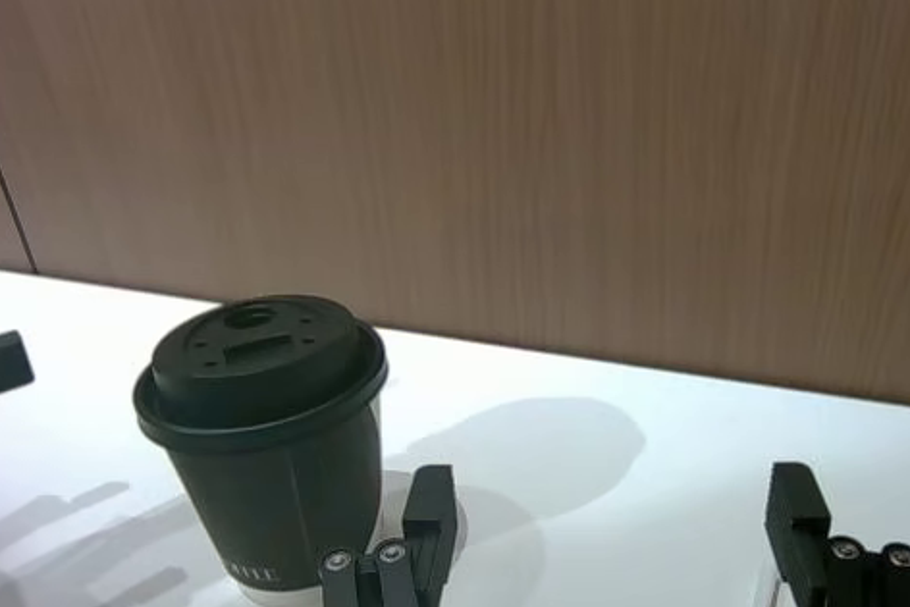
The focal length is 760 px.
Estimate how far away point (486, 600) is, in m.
0.308
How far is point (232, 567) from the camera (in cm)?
29.4
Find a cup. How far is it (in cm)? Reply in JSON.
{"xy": [259, 392], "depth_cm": 25.5}
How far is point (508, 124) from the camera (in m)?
0.432
